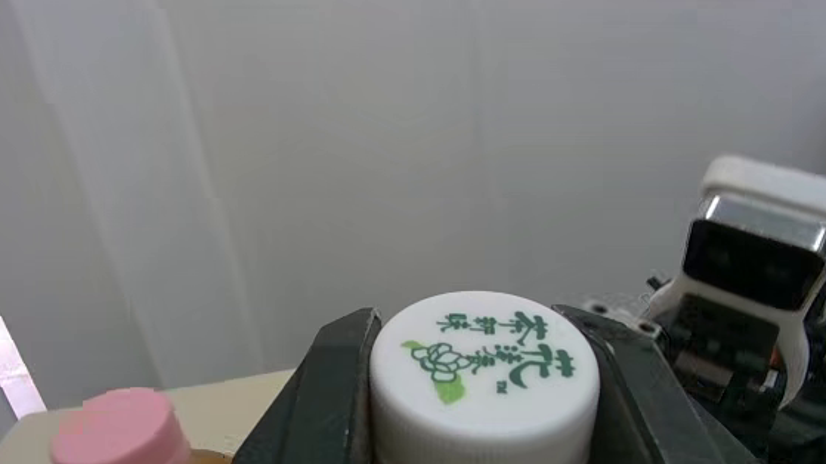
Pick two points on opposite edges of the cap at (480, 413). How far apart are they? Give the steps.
Physical span ≈ 2.8 cm
Opposite edges: (373, 413), (594, 413)
Span in pixels = 594 − 373 = 221 px
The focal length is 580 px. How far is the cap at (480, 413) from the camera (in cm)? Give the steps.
Distance from the camera = focal length × physical span ÷ span in pixels = 580 × 2.8 ÷ 221 = 7.3 cm
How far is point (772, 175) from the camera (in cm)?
17.9
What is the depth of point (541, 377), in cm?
7.4
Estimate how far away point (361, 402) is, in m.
0.071
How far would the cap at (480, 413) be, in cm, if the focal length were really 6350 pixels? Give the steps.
Distance from the camera = focal length × physical span ÷ span in pixels = 6350 × 2.8 ÷ 221 = 80.5 cm
